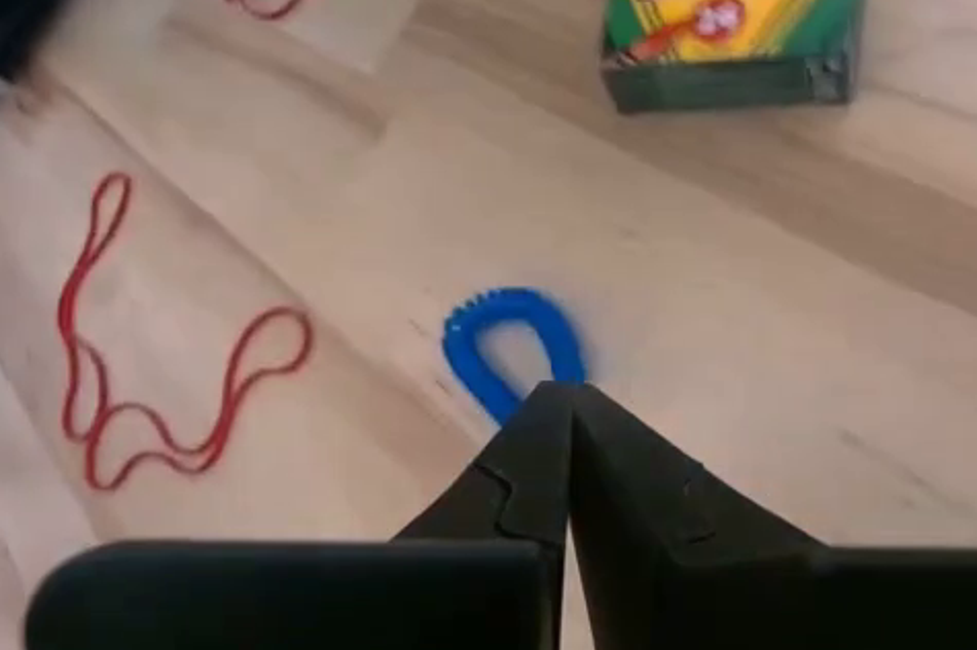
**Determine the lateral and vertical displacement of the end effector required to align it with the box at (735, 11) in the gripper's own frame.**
5.3 centimeters to the right, then 6.5 centimeters up

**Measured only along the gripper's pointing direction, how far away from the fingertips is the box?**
11.0 centimeters

